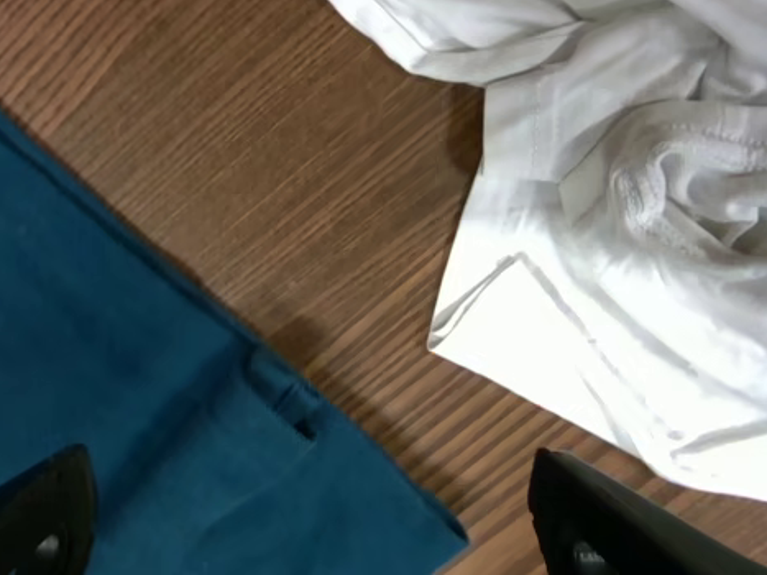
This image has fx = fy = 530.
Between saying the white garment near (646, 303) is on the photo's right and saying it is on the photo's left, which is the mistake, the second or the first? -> the second
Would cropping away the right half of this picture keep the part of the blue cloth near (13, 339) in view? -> yes
